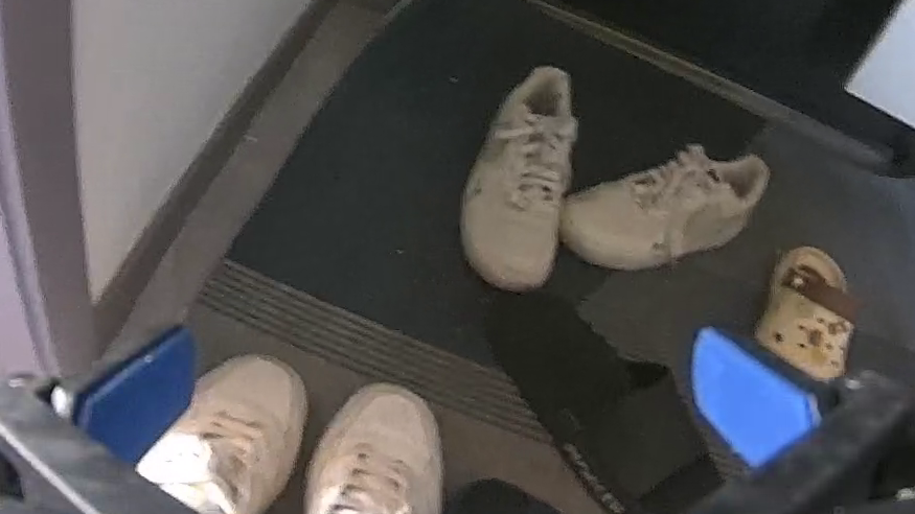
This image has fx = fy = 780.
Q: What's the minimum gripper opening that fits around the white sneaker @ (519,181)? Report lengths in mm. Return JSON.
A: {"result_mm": 109}
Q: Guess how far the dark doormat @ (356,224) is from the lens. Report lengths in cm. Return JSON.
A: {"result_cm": 80.8}
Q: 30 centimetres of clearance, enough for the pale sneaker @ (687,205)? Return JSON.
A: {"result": true}
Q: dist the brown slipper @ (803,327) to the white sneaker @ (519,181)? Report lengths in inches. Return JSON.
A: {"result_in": 14.3}
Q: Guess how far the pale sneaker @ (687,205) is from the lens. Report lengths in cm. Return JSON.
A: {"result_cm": 86.8}
